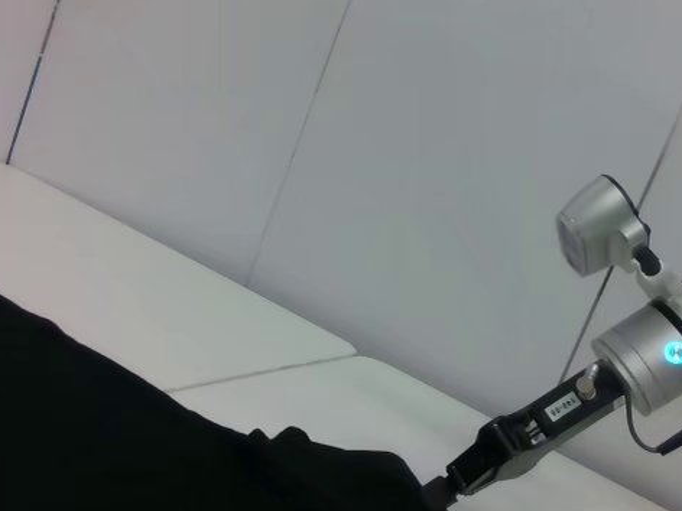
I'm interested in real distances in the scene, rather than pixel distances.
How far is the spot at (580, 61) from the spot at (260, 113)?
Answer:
Estimated: 0.352 metres.
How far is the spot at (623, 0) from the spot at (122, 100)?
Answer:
Estimated: 0.583 metres.
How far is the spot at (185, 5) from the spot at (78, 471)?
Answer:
Estimated: 0.679 metres.
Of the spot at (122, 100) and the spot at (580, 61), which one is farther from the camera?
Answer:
I think the spot at (122, 100).
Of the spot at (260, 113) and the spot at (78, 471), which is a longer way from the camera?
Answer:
It's the spot at (260, 113).
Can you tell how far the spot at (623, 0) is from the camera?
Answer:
Depth: 0.815 metres.
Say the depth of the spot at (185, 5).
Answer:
Looks like 1.023 metres.
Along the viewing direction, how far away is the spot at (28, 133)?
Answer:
Roughly 1.122 metres.
